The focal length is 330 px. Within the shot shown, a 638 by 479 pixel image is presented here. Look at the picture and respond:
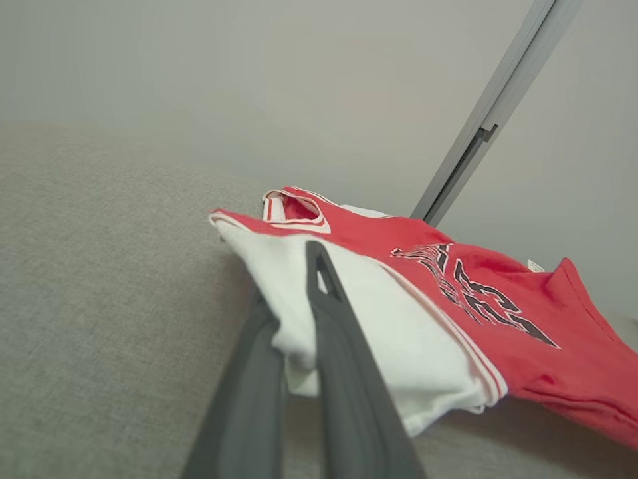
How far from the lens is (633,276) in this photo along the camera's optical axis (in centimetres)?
76.0

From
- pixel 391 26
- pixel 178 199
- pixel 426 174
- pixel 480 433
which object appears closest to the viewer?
pixel 480 433

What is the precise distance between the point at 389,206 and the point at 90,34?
27.39 inches

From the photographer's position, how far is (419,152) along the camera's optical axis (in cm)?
66.0

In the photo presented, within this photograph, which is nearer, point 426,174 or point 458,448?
point 458,448

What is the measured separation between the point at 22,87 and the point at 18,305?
2.576 feet

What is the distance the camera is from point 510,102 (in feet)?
1.969

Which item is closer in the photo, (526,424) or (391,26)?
(526,424)

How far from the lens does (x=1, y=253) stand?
19.3cm

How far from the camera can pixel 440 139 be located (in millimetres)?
644

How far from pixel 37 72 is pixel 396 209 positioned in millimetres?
825

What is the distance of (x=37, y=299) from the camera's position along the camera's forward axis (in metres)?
0.177

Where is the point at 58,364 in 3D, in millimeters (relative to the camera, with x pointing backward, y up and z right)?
(-154, -62, -128)

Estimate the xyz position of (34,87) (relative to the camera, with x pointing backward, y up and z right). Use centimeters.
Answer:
(-65.9, 33.1, -62.0)

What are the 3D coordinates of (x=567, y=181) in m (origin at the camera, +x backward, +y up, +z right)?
(-0.663, 0.119, 0.507)

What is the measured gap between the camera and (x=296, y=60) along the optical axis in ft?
1.937

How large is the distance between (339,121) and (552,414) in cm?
55.9

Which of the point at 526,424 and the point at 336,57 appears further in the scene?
the point at 336,57

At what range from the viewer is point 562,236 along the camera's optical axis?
727 mm

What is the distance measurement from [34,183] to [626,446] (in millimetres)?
505

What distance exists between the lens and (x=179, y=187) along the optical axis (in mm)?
329

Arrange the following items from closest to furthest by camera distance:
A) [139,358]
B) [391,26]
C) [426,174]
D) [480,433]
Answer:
1. [139,358]
2. [480,433]
3. [391,26]
4. [426,174]

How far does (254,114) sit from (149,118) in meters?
0.232
